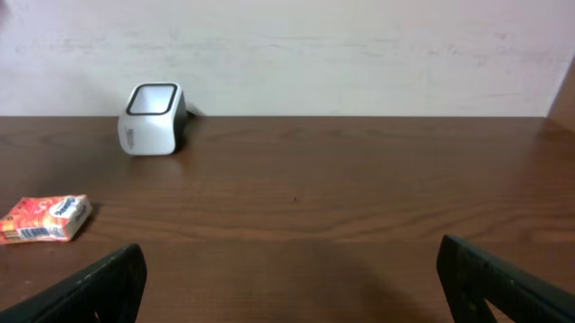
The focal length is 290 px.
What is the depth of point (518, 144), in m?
0.502
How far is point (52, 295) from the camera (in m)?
0.064
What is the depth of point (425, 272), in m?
0.284
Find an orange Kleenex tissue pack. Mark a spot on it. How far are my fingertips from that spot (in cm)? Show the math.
Where the fingertips would meet: pixel (284, 267), depth ≈ 9.5 cm
Orange Kleenex tissue pack: pixel (45, 219), depth ≈ 30.7 cm
Ahead = object depth - fingertip depth = 30.7 - 9.5 = 21.2 cm
Right of the fingertips ≈ -25.5 cm
Down from the fingertips ≈ 2.8 cm
Straight-line distance = sqrt(ahead^2 + right^2 + down^2) = sqrt(21.2^2 + (-25.5)^2 + 2.8^2) = 33.3 cm
